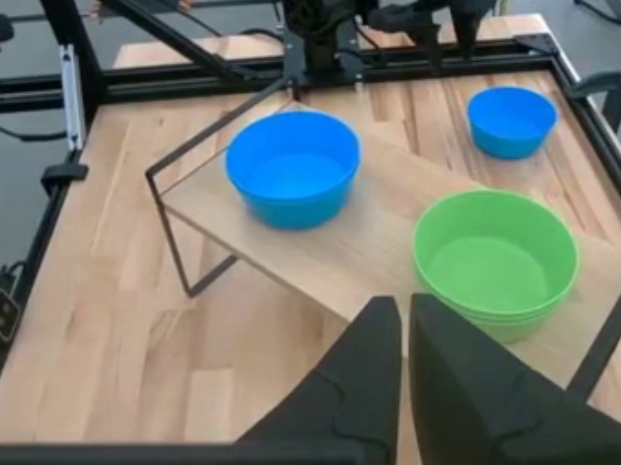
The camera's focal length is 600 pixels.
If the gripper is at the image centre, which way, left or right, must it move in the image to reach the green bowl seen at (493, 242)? right
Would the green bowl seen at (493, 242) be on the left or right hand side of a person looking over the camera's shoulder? right
